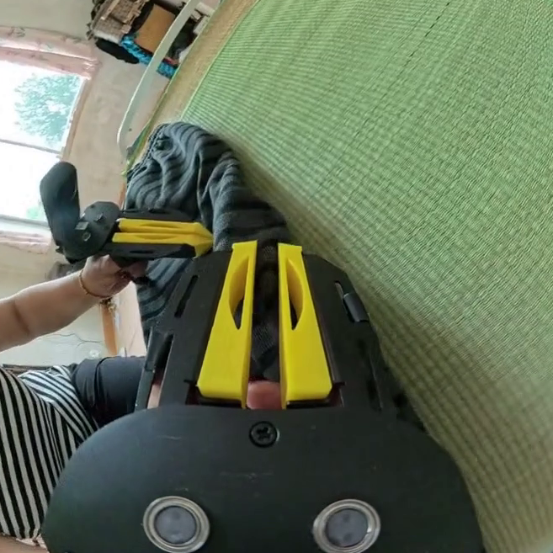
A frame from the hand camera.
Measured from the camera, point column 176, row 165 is 33 cm away.
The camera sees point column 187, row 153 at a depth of 31 cm.
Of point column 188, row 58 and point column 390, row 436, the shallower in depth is point column 390, row 436.
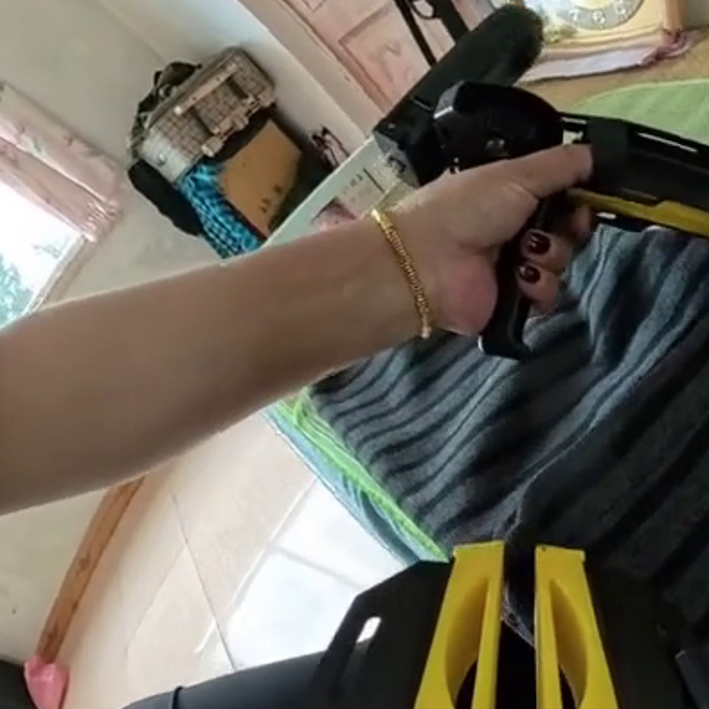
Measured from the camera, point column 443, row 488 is 34 cm away.
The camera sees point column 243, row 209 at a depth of 243 cm.
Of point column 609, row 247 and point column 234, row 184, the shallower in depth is point column 609, row 247.
